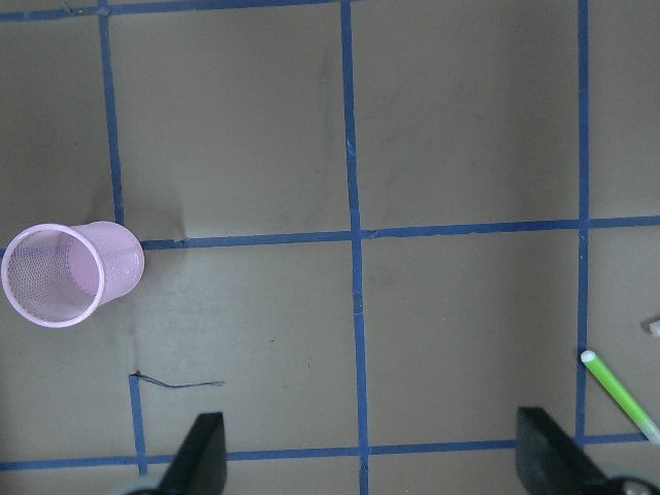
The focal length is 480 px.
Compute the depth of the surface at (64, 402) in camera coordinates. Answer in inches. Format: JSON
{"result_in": 20.6}
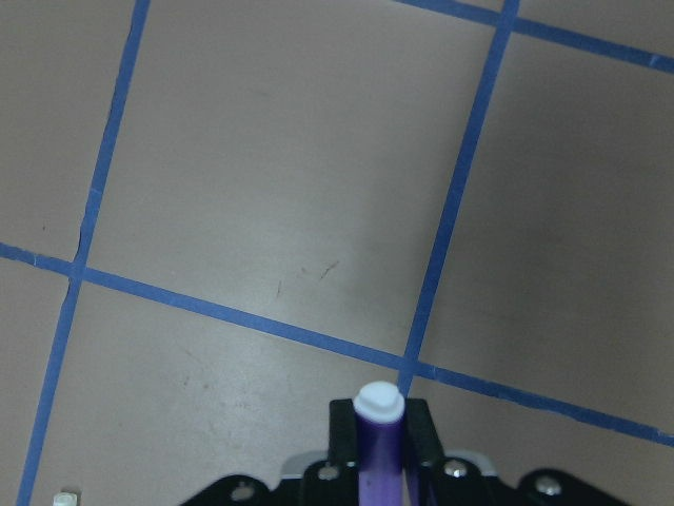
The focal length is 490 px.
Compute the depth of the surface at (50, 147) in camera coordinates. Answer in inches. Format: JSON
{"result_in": 13.6}
